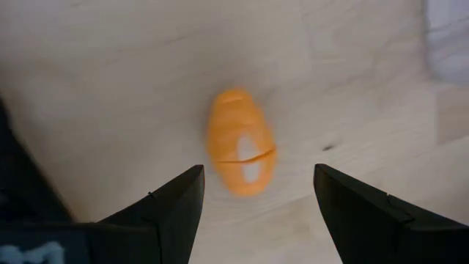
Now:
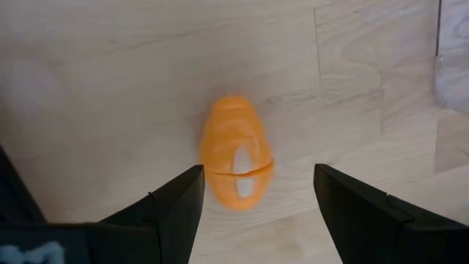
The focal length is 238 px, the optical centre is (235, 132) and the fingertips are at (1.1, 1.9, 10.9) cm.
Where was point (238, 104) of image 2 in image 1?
[236, 96]
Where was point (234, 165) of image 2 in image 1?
[238, 152]
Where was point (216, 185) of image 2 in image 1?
[222, 173]
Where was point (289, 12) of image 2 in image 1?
[278, 5]
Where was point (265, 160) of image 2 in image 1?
[268, 145]
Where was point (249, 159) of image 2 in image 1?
[252, 146]
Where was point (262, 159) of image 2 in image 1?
[264, 145]
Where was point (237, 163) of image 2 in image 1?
[240, 150]
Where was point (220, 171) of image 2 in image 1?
[225, 159]
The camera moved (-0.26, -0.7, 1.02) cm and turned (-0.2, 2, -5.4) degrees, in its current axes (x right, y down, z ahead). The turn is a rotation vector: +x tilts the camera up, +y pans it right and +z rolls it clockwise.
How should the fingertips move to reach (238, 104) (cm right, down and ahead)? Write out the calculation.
In image 1: (236, 96)
Lens distortion: small
With the camera's turn undone = (236, 96) rotated by (0.2, -2, 5.4) degrees = (231, 95)
Disparity in y = 95 - 104 = -9 px, too small to triangulate
Depth by eye ≈ 13.1 cm
Right of the camera = (x - centre x) × depth / focal length = (238 - 235) × 13.1 / 238 = 0.2 cm
Down from the camera = (y - centre y) × depth / focal length = (104 - 132) × 13.1 / 238 = -1.5 cm
Offset = (right, down, depth) - fingertips = (0.2, -1.5, 13.1) - (1.1, 1.9, 10.9) = (-0.9, -3.4, 2.2) cm
Is that point where the fingertips would close? no
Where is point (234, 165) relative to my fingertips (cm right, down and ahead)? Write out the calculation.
In image 1: (238, 152)
Lens distortion: small
With the camera's turn undone = (238, 152) rotated by (0.2, -2, 5.4) degrees = (228, 151)
Disparity in y = 151 - 165 = -14 px
Pixels from centre = 151 - 132 = 19 px
Depth = (focal length × move down - pixels from centre × move ahead) / disparity = (238 × (-0.7) - 19 × 1.02) / (-14) = (-166.6 - 19.38) / (-14) = -185.98 / (-14) = 13.3 cm
Right of the camera = (x - centre x) × depth / focal length = (234 - 235) × 13.3 / 238 = -0.1 cm
Down from the camera = (y - centre y) × depth / focal length = (165 - 132) × 13.3 / 238 = 1.8 cm
Offset = (right, down, depth) - fingertips = (-0.1, 1.8, 13.3) - (1.1, 1.9, 10.9) = (-1.2, -0.1, 2.4) cm
Is that point where the fingertips would close? no
